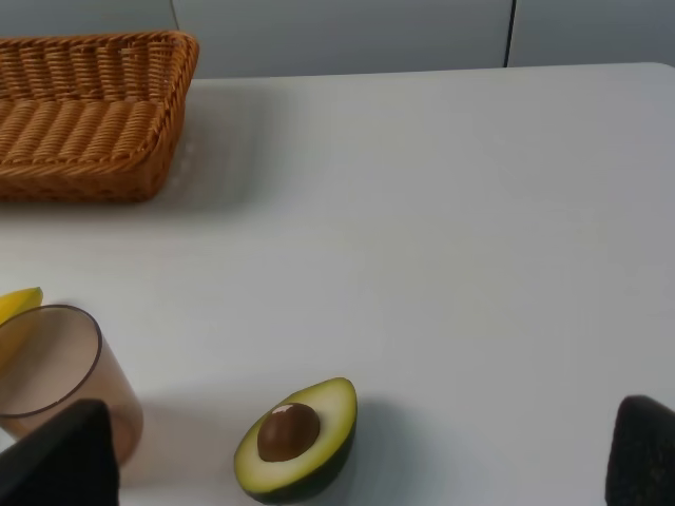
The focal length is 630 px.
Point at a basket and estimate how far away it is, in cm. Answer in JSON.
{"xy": [92, 105], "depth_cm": 61.6}
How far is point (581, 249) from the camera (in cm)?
48.4
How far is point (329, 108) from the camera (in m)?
0.629
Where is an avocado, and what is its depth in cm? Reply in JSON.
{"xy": [293, 450], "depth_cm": 34.9}
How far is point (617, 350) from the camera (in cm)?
42.4
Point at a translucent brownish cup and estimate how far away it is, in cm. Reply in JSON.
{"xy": [59, 358], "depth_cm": 37.3}
